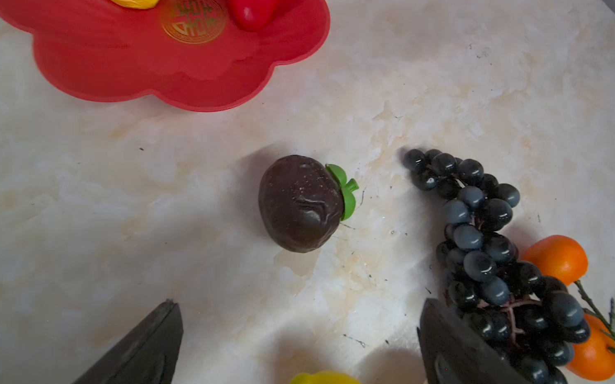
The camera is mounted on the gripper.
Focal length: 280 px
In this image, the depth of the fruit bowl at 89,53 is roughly 7.6 in.
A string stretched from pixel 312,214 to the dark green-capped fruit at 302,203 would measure 0.4 in.
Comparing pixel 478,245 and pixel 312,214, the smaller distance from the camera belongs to pixel 312,214.
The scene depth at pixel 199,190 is 8.4 in.
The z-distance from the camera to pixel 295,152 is 9.4 in.
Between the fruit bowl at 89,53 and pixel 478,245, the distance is 12.2 in.
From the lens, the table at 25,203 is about 7.3 in away.
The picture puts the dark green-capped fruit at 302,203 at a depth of 6.7 in.
